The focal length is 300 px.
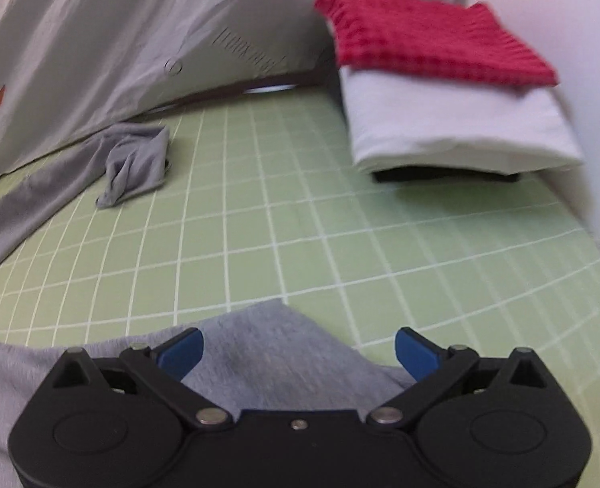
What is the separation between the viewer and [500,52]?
223 mm

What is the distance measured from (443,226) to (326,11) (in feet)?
0.87

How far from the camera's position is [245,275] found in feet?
0.68

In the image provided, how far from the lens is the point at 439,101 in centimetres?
21.1

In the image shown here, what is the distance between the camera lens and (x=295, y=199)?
0.26 m

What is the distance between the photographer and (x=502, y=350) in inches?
6.14

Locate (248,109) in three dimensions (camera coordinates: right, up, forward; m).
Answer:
(-0.080, 0.211, 0.428)

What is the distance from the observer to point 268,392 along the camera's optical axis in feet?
0.48

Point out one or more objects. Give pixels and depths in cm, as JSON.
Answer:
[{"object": "sweater", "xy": [271, 339], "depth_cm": 16.6}, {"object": "sleeve", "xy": [135, 163], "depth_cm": 28.9}, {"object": "red cloth", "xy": [428, 42], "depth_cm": 21.4}]

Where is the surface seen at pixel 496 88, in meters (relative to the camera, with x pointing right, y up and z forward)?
(0.194, 0.157, 0.218)

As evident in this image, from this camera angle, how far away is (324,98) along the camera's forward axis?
1.473ft

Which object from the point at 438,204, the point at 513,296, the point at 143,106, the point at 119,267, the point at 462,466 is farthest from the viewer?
the point at 143,106

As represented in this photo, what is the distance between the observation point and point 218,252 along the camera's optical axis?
0.733ft

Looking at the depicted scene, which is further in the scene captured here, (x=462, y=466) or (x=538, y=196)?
(x=538, y=196)

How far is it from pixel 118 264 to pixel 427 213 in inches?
10.68

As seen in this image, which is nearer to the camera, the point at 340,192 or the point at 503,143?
the point at 503,143

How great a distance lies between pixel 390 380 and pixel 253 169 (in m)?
0.24

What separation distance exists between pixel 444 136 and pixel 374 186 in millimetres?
96
